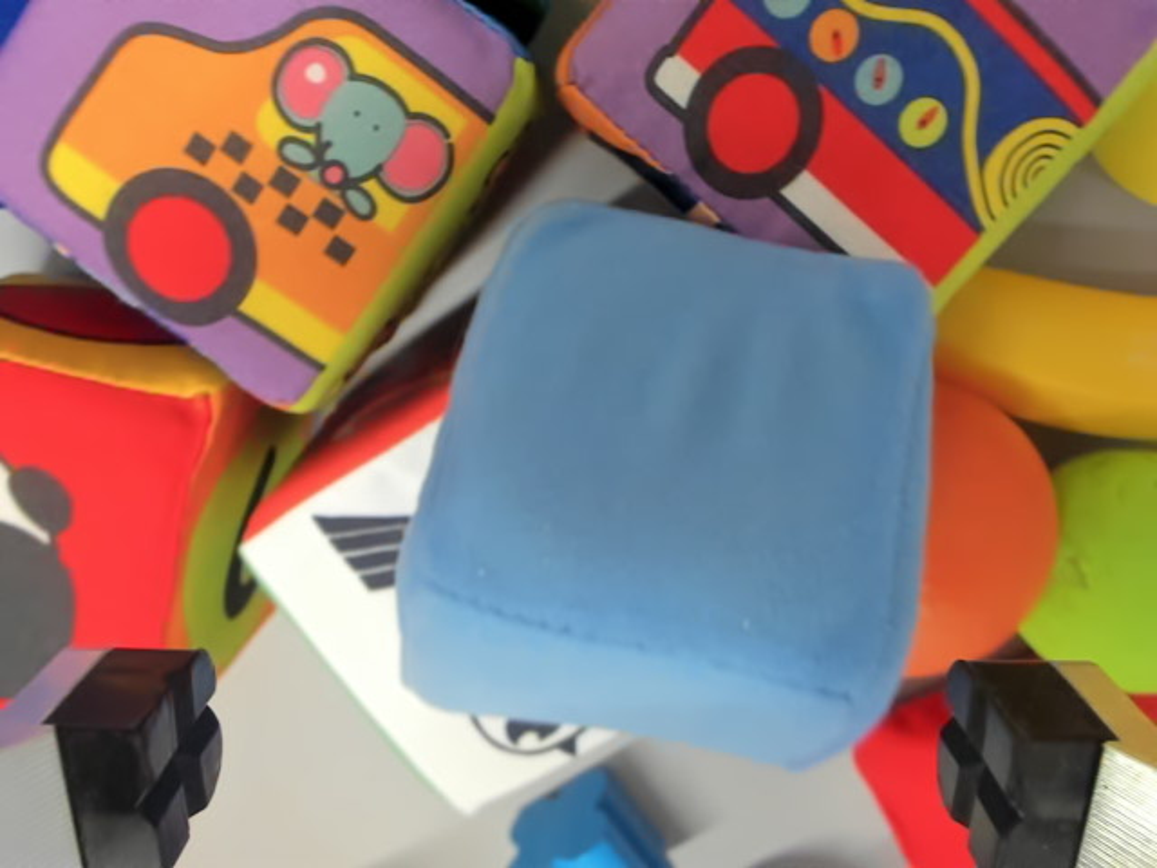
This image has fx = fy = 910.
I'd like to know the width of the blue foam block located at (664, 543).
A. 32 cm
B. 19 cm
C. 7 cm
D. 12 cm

C

